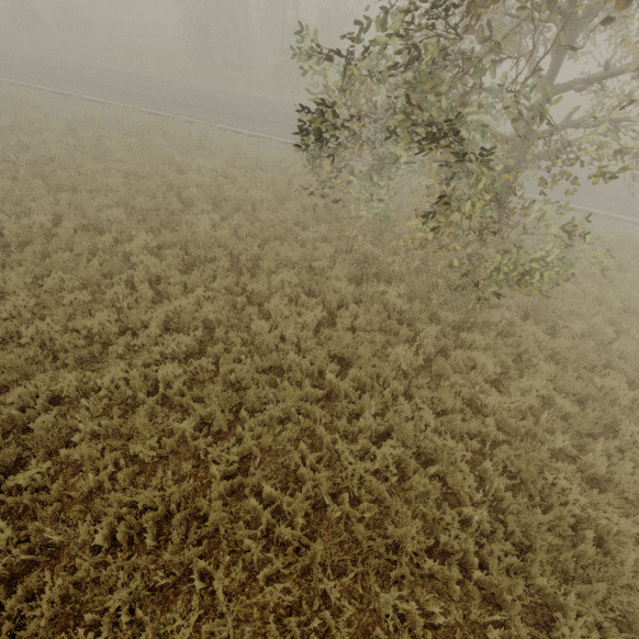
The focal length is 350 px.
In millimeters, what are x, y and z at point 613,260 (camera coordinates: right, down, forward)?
(8720, -1762, 10504)

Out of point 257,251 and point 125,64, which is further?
point 125,64

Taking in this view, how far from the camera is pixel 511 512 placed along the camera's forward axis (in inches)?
208

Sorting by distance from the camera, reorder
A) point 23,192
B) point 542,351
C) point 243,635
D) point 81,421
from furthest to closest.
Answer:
1. point 23,192
2. point 542,351
3. point 81,421
4. point 243,635

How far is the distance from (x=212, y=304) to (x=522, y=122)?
8.11 metres

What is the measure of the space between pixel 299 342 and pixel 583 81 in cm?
750

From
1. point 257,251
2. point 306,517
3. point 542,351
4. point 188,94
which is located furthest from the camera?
point 188,94

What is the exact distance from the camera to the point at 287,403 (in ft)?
19.4

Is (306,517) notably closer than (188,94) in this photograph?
Yes

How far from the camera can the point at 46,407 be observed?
562 cm

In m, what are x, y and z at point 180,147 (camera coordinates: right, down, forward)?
(-5.49, -6.80, 13.61)

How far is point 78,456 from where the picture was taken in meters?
5.02

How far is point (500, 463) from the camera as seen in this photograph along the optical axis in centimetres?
552

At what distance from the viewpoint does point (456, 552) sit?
4866mm

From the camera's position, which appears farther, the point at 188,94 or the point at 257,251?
the point at 188,94

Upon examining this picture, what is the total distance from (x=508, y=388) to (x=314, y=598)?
4.89 m

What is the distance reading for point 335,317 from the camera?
26.6ft

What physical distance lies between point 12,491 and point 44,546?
0.87m

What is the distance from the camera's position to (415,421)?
6099mm

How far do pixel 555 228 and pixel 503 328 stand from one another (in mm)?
2860

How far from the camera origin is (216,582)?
164 inches

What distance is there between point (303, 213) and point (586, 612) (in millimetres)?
10445

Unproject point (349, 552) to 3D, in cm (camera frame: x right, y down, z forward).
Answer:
(40, 309, 477)
